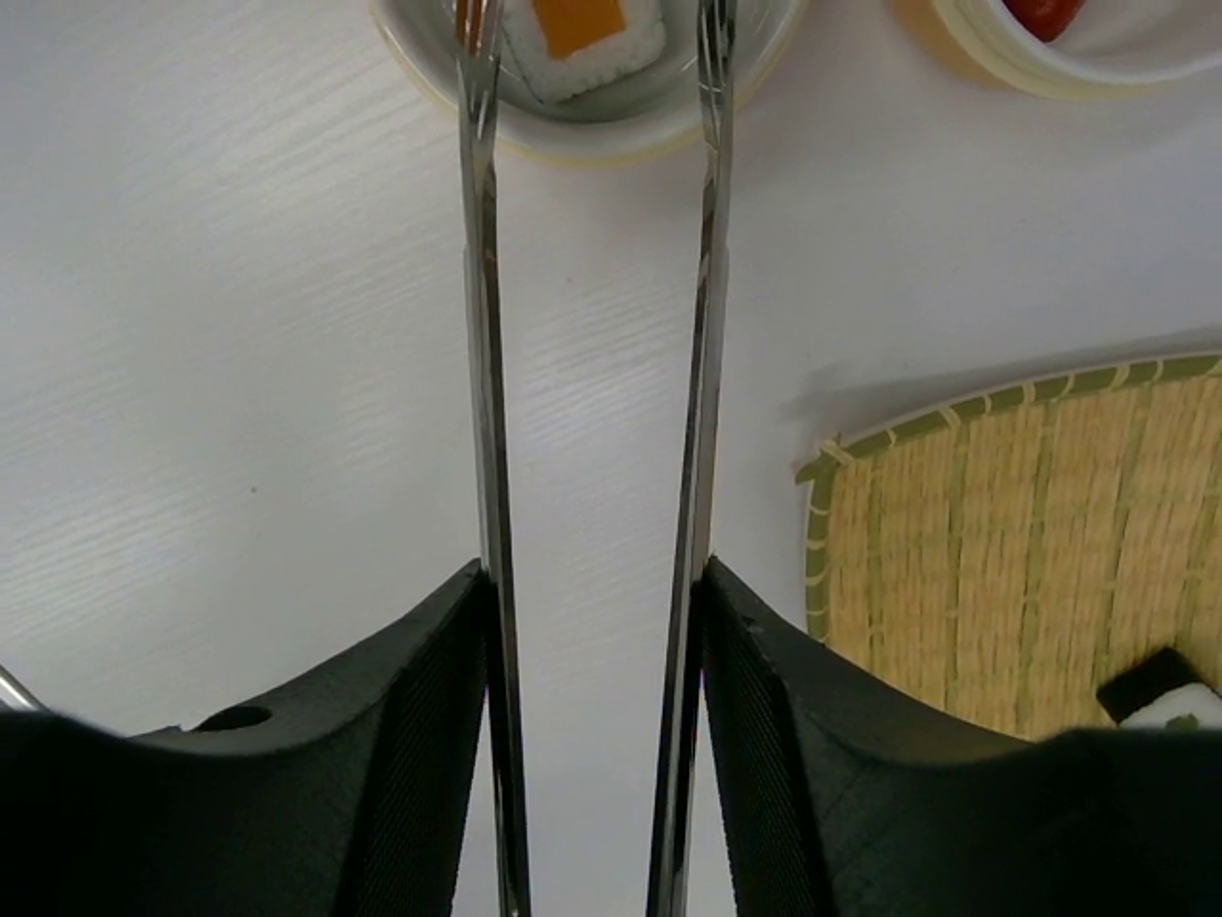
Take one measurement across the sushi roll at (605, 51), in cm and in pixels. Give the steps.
True size ≈ 4.0 cm
Edges: (510, 51), (661, 51)
Size in pixels = 661 - 510 = 151 px
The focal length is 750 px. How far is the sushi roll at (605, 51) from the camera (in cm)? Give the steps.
Distance = focal length × true size / size in pixels = 750 × 4.0 / 151 = 19.9 cm
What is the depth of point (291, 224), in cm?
24.6
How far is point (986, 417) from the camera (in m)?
0.274
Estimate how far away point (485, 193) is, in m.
0.241
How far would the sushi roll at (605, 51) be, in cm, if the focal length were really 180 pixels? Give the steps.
Distance = focal length × true size / size in pixels = 180 × 4.0 / 151 = 4.8 cm
